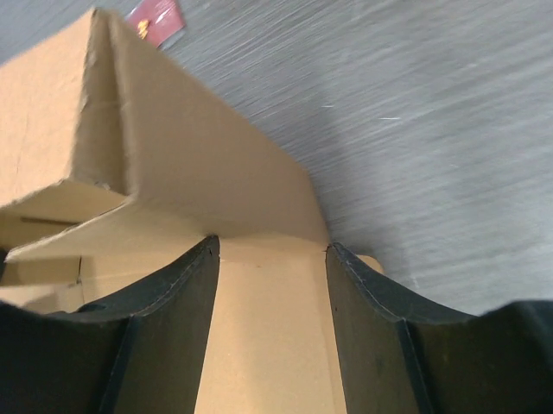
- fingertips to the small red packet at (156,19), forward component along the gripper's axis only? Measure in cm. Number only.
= 27.8
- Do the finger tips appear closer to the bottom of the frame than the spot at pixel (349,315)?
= no
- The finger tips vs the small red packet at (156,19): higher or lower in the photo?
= lower
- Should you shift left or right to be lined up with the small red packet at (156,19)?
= left
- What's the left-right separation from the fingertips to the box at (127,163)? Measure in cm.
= 4.0 left
